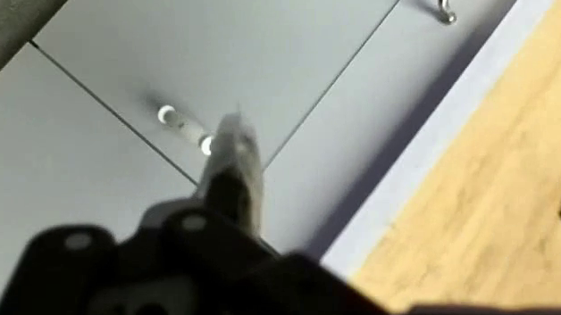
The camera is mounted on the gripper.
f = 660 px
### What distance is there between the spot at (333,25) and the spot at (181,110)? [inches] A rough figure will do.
roughly 7 inches

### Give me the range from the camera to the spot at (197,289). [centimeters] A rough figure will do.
Depth: 11 centimeters.

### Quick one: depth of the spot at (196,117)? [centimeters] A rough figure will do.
Looks like 63 centimeters.

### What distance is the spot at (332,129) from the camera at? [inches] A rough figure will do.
22 inches from the camera.

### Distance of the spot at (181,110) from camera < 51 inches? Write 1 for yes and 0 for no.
1

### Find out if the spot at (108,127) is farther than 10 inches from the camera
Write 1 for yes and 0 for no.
1

